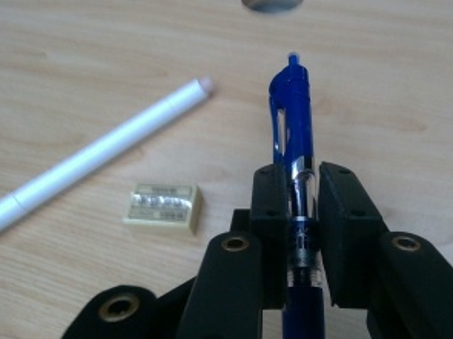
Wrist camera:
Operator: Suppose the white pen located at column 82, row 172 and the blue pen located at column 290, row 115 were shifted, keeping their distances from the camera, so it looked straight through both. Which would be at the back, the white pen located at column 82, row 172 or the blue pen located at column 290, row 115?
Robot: The white pen.
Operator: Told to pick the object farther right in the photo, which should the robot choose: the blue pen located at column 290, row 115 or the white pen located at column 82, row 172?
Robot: The blue pen.
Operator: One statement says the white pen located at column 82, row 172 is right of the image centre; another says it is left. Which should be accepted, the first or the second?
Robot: The second.
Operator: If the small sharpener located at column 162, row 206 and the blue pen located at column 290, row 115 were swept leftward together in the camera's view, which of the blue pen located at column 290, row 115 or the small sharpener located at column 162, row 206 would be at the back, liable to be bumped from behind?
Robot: The blue pen.
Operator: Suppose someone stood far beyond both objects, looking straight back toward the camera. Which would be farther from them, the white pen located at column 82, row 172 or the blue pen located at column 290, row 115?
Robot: The blue pen.
